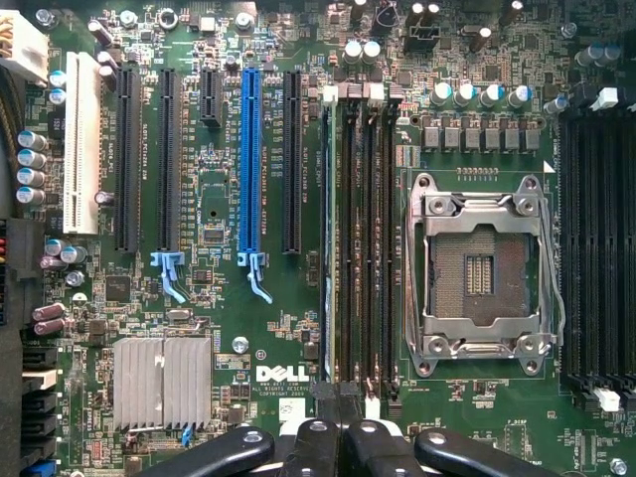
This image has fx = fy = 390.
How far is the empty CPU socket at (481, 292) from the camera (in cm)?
19.7
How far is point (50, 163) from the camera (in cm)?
19.7
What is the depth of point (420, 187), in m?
0.202
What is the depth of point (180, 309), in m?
0.197
